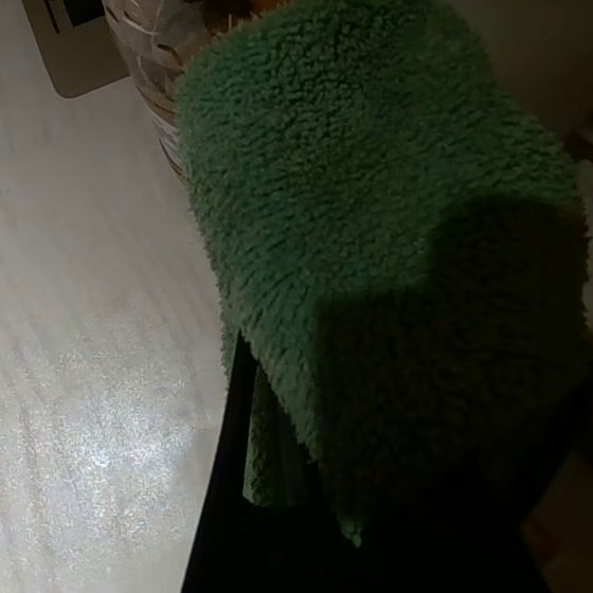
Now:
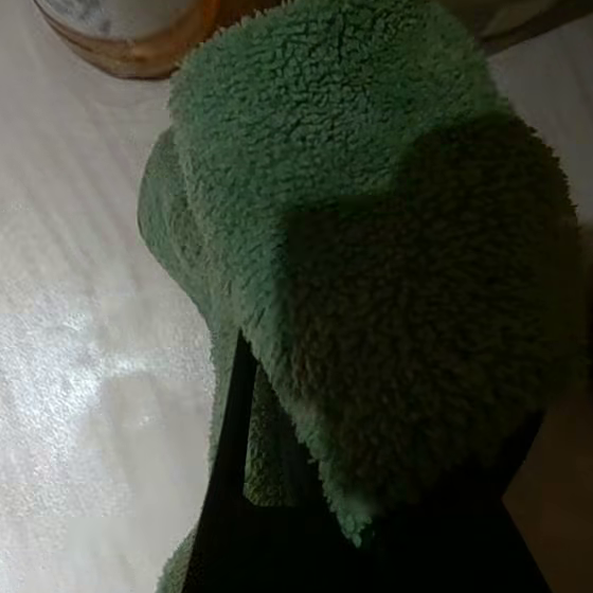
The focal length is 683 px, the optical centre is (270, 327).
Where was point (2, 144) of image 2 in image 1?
[129, 251]
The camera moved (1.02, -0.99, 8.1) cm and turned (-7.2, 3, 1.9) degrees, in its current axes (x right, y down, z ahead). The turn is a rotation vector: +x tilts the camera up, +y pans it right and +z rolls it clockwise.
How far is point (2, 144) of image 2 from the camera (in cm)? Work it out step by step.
Match in image 1: (129, 251)
Lens distortion: small
Without the rotation = (129, 251) rotated by (7.2, -3, -1.9) degrees = (84, 166)
Parallax in x = 84 - 2 = 82 px
Pixels from centre = 84 - 270 = -186 px
Depth = (focal length * move right - pixels from centre * move ahead) / parallax = (683 * 1.02 - (-186) * 8.1) / 82 = (696.66 - (-1506.6)) / 82 = 2203.26 / 82 = 26.9 cm
